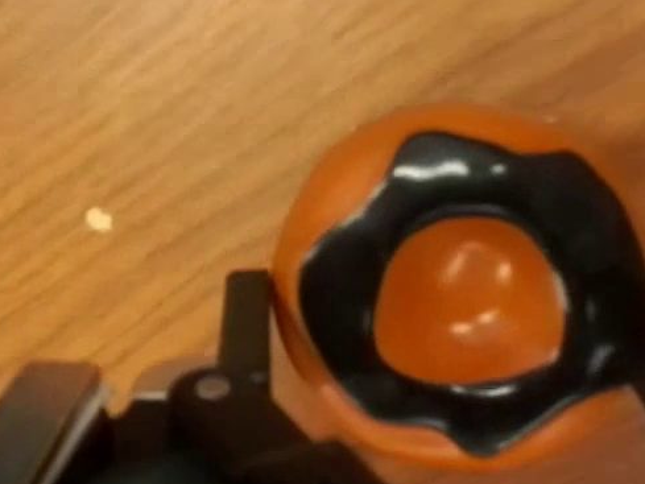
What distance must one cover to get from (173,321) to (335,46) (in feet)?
0.223

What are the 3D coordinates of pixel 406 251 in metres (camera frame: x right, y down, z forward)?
(0.014, 0.001, 0.156)

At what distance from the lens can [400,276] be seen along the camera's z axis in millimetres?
157

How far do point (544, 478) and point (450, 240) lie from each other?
0.072 m

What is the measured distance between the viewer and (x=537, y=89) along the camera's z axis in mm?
184

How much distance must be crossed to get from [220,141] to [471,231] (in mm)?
64

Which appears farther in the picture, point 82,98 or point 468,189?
point 82,98

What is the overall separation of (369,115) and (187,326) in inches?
2.37

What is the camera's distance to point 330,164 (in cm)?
16.5

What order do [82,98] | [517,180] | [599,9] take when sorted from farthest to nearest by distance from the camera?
1. [82,98]
2. [599,9]
3. [517,180]

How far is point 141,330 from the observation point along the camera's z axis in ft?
0.688

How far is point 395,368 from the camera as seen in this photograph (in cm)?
15.8

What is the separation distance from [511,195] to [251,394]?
56 mm

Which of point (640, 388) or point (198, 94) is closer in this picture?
point (640, 388)

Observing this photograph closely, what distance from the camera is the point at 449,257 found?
15.5cm

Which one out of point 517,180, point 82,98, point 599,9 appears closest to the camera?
point 517,180

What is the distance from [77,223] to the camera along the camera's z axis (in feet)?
0.679

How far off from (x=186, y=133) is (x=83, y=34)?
1.16 inches

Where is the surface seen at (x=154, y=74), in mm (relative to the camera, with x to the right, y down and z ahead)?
(-34, -34, 197)

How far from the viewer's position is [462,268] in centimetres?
15.5

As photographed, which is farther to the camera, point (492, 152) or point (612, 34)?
point (612, 34)

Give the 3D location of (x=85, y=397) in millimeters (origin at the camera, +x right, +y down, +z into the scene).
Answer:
(-29, 19, 119)

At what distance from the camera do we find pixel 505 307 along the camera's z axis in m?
0.155
